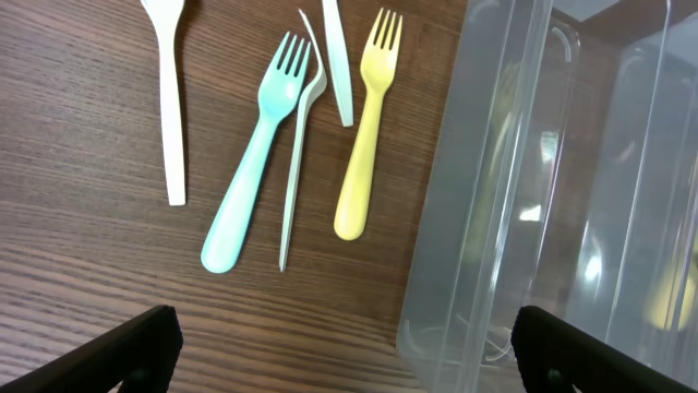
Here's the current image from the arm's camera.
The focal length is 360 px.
Which is at less depth: the spot at (625, 72) or the spot at (354, 254)? -> the spot at (354, 254)
How far apart are the spot at (354, 254) and the spot at (666, 241) in real space, point to point? -> about 0.31 metres
What's the length of the vector from the spot at (625, 72) to the spot at (286, 104)? -> about 0.31 metres
How distant is the spot at (316, 344) from the spot at (247, 246)? -> about 0.08 metres
How far away does the spot at (383, 299) sit from the point where this was shot? -> about 0.26 metres
